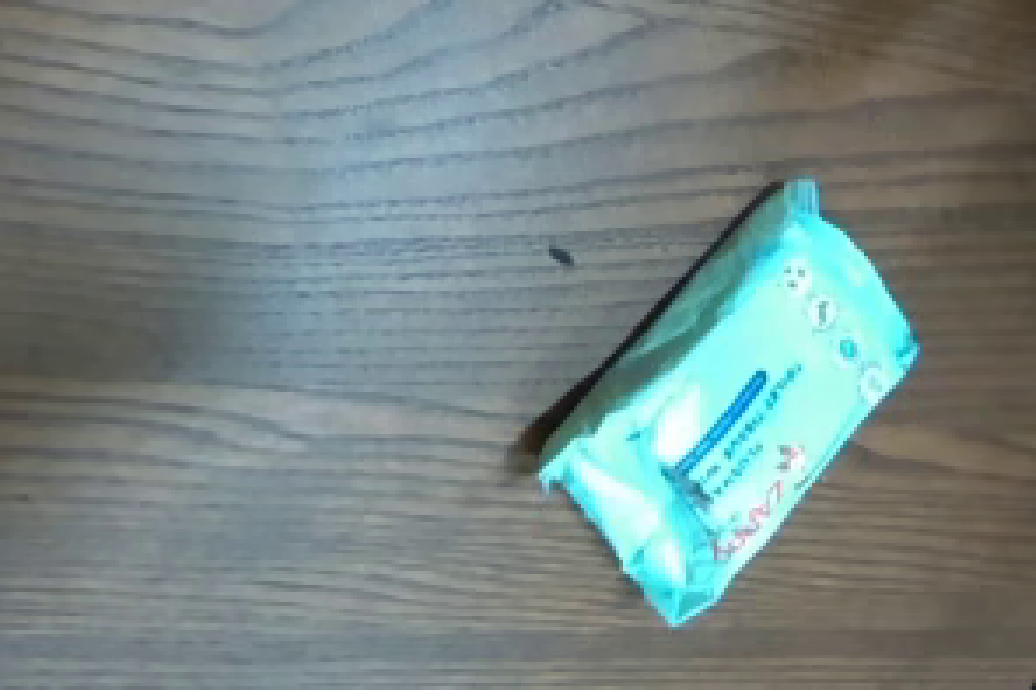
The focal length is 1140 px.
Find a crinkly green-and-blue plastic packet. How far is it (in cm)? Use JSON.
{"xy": [698, 443], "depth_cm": 33.6}
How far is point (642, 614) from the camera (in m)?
0.366
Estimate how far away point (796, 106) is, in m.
0.367
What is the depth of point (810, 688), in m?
0.390
